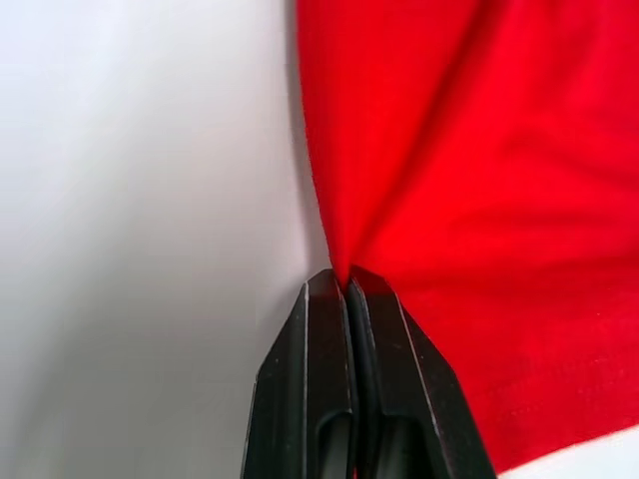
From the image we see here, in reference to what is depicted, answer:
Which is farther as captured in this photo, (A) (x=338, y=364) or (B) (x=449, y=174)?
(B) (x=449, y=174)

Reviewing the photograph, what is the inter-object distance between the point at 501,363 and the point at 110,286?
0.096 metres

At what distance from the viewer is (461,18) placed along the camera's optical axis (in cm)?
12.2

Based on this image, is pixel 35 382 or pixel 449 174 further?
pixel 449 174

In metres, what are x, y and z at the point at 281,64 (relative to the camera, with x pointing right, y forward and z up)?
(-0.011, 0.106, 0.047)

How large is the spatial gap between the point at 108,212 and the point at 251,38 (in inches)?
2.32

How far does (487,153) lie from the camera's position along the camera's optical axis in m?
0.117

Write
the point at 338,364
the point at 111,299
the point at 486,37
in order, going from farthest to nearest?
the point at 486,37 → the point at 111,299 → the point at 338,364

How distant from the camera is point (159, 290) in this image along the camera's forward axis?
0.298 feet

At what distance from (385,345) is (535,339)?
58mm

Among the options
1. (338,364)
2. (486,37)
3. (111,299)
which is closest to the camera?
(338,364)

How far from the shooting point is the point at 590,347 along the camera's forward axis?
0.103 m

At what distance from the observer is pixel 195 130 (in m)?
0.099

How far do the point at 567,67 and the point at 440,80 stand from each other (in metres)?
0.049

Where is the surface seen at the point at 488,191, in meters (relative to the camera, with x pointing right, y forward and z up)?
(0.049, 0.115, 0.013)

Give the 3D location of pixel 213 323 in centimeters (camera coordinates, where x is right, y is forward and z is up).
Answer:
(-2.5, 9.2, -2.1)

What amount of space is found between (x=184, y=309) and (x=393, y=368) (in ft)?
0.172

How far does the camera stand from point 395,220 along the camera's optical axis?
0.335 ft

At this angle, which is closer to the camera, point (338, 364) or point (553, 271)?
point (338, 364)

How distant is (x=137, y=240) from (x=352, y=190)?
0.174 ft

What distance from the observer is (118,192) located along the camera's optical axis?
0.092m

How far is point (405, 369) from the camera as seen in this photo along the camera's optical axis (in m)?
0.062

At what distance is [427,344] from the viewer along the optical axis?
67 millimetres
